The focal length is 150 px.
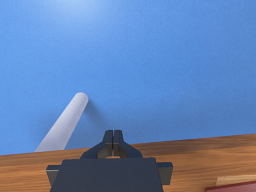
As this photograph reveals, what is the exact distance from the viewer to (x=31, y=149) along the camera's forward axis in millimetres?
1184

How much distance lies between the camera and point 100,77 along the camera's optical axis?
0.934 metres

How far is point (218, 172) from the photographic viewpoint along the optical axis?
0.809 ft

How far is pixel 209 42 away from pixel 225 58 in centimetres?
14.4

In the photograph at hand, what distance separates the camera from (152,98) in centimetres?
99.5

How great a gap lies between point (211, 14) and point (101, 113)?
857mm

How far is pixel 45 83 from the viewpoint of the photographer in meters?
0.948

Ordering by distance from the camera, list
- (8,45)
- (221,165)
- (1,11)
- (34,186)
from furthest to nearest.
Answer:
(8,45) > (1,11) > (34,186) > (221,165)

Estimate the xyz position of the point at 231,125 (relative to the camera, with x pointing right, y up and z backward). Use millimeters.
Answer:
(739, -209, -1089)

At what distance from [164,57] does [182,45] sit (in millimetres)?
116

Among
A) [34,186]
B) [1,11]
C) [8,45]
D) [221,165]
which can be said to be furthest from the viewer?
[8,45]

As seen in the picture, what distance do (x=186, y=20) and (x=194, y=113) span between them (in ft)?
1.956

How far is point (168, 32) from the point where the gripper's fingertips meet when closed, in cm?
79.4

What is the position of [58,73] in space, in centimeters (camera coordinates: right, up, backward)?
(-41.9, 13.8, -92.1)

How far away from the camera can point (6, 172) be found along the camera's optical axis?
245mm

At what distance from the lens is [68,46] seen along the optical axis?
0.854 m

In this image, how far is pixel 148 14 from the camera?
78.8cm

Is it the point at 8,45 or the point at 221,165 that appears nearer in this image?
the point at 221,165

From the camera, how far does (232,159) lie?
0.768 ft

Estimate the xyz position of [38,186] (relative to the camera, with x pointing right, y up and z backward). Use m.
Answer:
(-0.153, -0.155, -0.260)

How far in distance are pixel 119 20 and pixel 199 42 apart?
1.498 ft

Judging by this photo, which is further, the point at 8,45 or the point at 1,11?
the point at 8,45

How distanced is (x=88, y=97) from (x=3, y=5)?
637mm

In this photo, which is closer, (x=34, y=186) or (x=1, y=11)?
(x=34, y=186)

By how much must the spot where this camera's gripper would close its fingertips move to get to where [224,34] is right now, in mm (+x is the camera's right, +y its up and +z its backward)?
(544, 380, -656)

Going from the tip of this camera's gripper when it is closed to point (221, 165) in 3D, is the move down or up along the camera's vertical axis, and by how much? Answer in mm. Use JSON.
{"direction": "down", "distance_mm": 63}

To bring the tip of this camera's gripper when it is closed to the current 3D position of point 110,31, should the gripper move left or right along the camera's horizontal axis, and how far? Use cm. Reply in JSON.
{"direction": "left", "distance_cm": 7.7}
